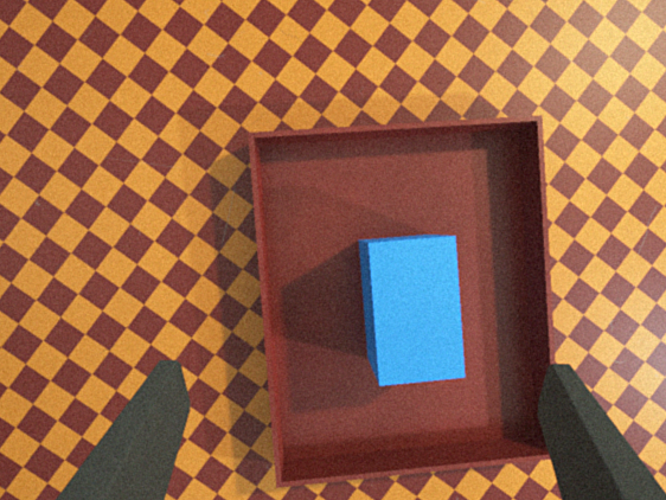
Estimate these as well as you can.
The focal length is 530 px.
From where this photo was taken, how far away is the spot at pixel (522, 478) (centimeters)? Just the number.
31.3

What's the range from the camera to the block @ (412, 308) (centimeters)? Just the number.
24.9

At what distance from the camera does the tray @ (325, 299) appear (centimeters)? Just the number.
30.1

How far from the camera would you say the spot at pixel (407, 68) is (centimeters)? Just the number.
30.0

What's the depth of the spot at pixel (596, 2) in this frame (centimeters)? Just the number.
30.2

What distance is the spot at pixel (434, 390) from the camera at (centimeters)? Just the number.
30.6

